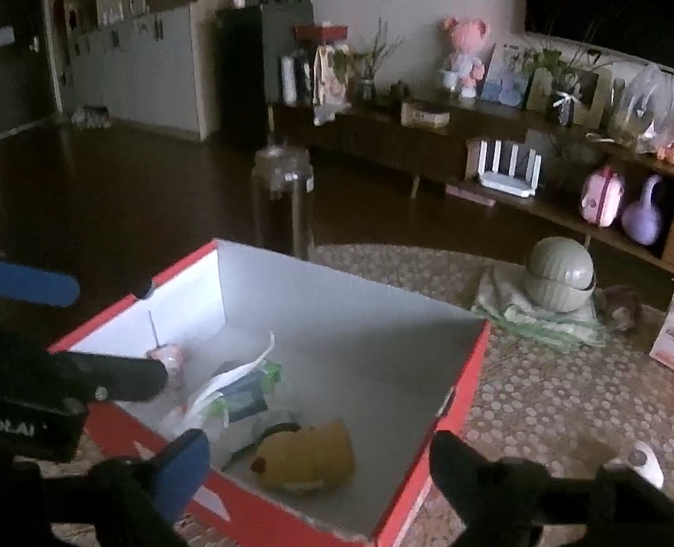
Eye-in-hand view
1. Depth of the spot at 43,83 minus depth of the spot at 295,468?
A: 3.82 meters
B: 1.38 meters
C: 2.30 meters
A: 3.82 meters
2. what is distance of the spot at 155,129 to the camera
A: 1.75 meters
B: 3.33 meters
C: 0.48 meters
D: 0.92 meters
B: 3.33 meters
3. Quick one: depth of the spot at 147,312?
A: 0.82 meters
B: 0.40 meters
B: 0.40 meters
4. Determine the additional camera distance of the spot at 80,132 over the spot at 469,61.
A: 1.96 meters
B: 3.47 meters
A: 1.96 meters
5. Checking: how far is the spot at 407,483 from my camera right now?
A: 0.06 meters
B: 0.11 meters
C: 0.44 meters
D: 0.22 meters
D: 0.22 meters
